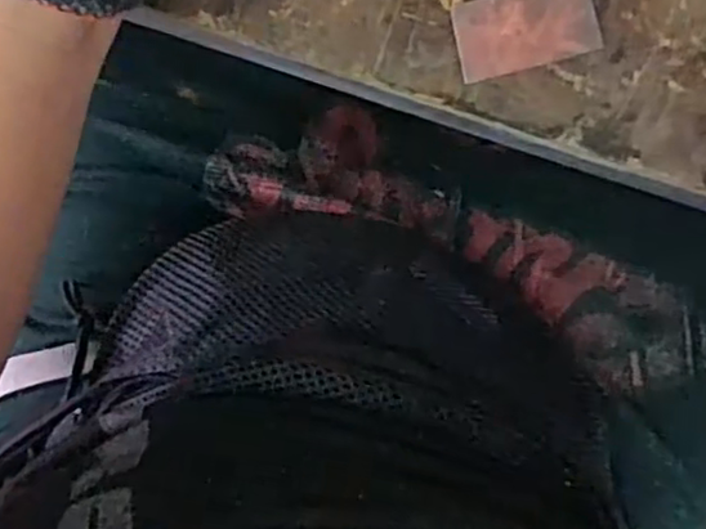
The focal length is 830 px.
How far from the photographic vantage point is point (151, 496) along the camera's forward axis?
29.9 cm

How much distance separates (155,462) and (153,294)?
0.318ft

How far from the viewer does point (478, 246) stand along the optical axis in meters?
0.475

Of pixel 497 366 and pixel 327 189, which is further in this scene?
pixel 327 189

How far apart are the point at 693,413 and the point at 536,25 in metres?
0.299

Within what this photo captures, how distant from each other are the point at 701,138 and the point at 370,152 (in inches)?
8.65

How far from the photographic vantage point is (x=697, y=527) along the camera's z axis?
19.41 inches

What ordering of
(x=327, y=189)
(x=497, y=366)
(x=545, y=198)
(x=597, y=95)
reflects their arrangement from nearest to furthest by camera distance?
(x=597, y=95) < (x=497, y=366) < (x=327, y=189) < (x=545, y=198)

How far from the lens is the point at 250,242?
1.321 feet

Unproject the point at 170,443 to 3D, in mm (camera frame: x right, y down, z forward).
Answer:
(-71, 69, 319)

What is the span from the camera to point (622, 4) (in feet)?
0.903

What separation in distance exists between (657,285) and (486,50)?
0.274 meters

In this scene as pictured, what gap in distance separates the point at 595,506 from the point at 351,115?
0.246 m

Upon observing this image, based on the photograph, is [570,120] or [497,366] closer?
[570,120]

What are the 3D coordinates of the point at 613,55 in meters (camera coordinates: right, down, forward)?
(0.084, -0.068, 0.277)

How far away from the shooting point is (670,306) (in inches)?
19.54

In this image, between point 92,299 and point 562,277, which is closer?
point 92,299

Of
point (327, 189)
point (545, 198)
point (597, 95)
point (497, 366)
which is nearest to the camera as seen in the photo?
point (597, 95)

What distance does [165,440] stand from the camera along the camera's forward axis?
0.321 meters

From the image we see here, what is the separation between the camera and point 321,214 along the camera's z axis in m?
0.430

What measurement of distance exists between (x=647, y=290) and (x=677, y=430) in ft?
0.255

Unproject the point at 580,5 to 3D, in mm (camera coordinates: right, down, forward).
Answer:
(73, -84, 273)

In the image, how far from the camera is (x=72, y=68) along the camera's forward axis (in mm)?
232
